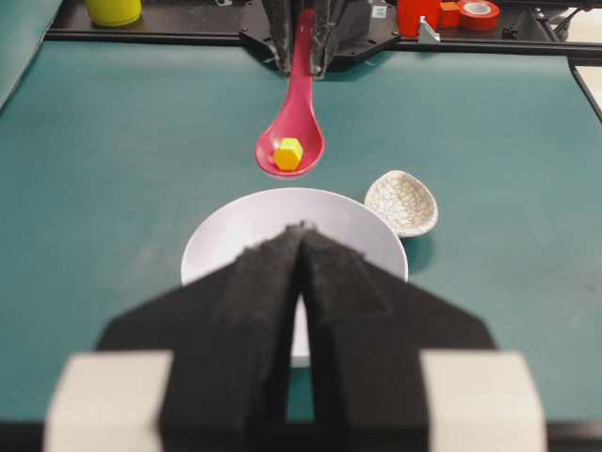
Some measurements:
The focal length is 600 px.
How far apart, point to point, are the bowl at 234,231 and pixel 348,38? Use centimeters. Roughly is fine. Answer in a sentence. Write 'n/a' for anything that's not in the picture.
That's roughly 37 cm.
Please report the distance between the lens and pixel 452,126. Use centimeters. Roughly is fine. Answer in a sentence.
It's roughly 65 cm from the lens.
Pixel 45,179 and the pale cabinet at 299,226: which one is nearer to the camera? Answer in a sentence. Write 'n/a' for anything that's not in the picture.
n/a
